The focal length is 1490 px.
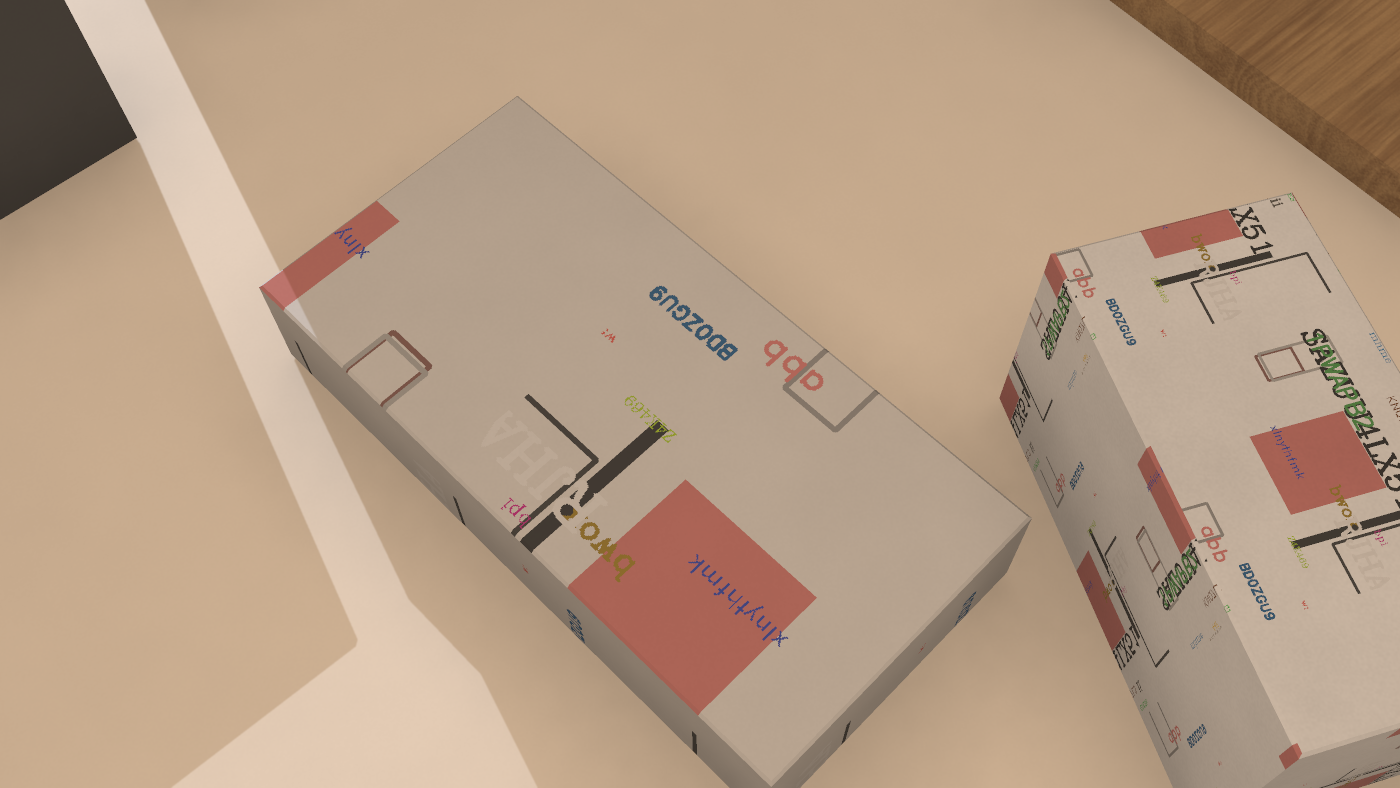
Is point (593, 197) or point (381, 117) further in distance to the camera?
point (381, 117)

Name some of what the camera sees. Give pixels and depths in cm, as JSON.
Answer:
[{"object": "box", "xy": [647, 445], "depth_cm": 36.7}]

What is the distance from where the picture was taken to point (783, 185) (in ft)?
1.476

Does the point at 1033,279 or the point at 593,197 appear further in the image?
the point at 1033,279

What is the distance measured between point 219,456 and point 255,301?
5.0 cm

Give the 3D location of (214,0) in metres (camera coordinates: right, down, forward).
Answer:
(-0.159, -0.129, 0.487)

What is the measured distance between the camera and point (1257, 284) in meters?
0.346

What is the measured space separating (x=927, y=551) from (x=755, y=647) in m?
0.048

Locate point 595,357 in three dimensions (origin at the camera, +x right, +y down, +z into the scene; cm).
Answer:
(-2.7, -0.9, 37.9)

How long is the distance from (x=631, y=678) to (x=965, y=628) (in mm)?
87

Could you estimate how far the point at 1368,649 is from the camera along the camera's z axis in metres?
0.303

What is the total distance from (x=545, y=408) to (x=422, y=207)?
7.2cm

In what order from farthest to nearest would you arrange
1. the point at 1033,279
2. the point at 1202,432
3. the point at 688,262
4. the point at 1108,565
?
1. the point at 1033,279
2. the point at 688,262
3. the point at 1108,565
4. the point at 1202,432

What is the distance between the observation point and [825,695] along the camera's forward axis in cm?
33.6

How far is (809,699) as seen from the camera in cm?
33.6

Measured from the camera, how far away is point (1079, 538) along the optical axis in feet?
1.247

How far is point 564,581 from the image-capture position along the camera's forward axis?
35.0 centimetres

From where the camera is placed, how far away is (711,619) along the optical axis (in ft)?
1.131
